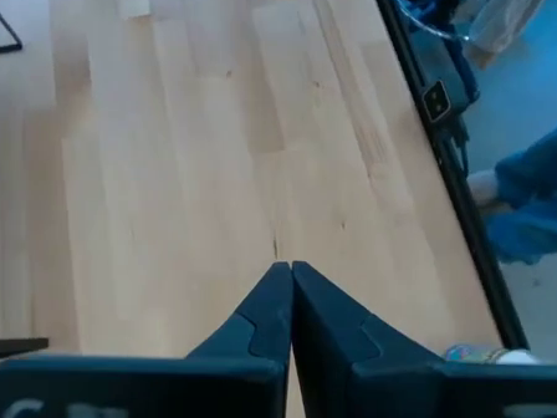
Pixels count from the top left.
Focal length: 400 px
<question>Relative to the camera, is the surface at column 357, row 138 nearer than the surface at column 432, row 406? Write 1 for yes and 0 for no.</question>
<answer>0</answer>
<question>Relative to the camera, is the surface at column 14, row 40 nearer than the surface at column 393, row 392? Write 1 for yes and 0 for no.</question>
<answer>0</answer>
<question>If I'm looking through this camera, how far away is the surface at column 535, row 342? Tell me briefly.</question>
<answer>It's 134.2 centimetres away.</answer>
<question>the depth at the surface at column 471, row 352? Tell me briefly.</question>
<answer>I'd say 43.2 centimetres.</answer>
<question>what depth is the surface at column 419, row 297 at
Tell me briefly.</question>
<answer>Estimated at 49.1 centimetres.</answer>
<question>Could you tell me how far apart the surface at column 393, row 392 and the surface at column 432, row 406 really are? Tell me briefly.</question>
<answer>Roughly 0.8 centimetres in a straight line.</answer>
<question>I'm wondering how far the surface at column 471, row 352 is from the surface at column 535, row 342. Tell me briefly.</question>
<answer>About 113.7 centimetres apart.</answer>
